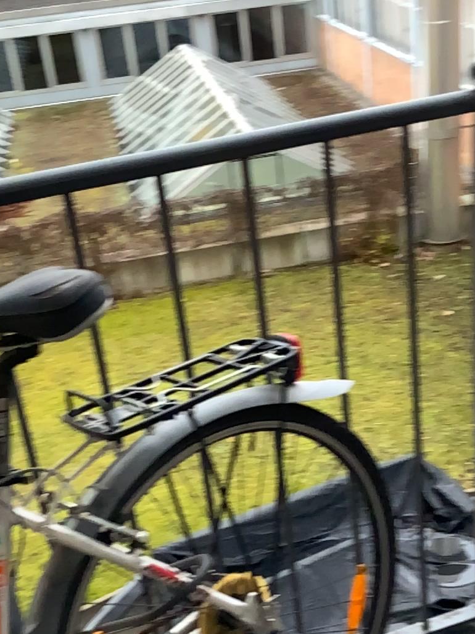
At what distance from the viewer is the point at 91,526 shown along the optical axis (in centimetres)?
125

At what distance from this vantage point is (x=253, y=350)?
1417mm

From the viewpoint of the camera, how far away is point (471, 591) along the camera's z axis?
179cm

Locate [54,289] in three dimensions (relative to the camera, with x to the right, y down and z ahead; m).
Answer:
(-0.21, -0.03, 1.17)

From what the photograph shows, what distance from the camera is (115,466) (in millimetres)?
1305

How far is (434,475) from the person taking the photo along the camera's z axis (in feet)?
5.66

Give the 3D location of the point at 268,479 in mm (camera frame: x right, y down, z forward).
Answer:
(46, 251, 1500)

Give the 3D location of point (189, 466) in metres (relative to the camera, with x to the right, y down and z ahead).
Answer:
(-0.07, 0.21, 1.39)

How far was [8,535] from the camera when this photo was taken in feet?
4.02

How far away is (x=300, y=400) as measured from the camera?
1483 mm

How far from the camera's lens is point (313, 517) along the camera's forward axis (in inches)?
61.6

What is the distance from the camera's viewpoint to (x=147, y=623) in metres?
1.42
